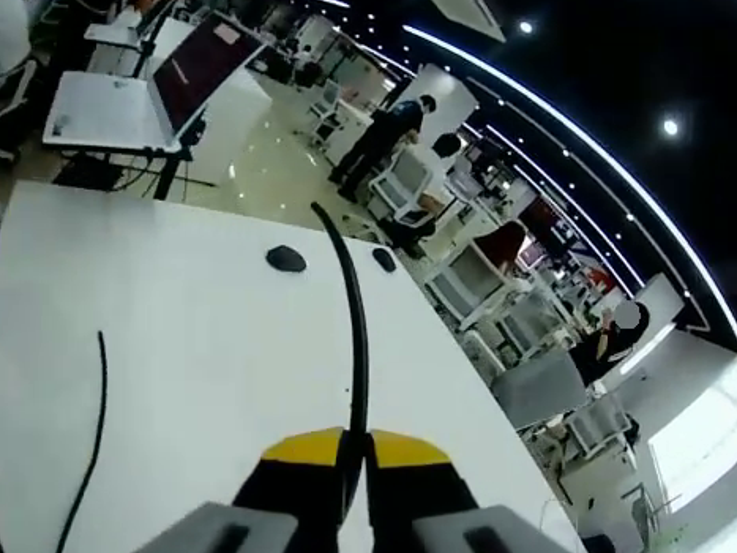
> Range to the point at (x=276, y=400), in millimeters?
478 mm
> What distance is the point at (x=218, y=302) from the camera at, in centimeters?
53.4 cm
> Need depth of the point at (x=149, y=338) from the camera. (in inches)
15.5 in
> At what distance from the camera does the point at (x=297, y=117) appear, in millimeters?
4481 mm
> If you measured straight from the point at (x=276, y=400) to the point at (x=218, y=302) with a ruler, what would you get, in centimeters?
19.7 cm
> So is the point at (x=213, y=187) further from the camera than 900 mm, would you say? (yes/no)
Yes
